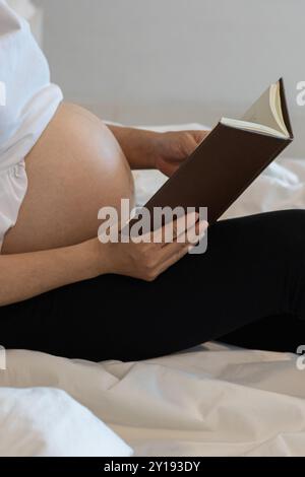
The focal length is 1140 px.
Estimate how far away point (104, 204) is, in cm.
157.9
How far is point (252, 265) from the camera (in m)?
1.476
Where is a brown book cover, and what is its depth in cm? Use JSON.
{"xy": [224, 164], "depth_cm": 142.4}
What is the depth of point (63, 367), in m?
1.476
